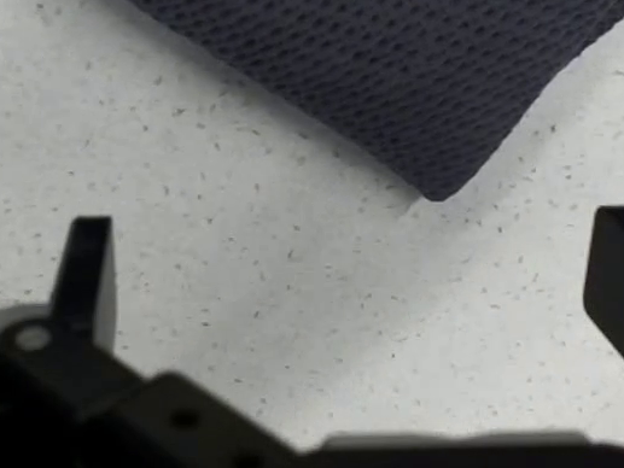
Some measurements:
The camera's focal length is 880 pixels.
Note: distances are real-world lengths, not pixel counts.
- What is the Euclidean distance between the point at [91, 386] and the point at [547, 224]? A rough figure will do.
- 11 in
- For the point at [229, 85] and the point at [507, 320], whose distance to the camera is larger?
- the point at [507, 320]
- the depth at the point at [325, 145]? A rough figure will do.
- 13 in
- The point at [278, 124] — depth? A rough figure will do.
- 12 in
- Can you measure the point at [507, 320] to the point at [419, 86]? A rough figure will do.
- 5 in
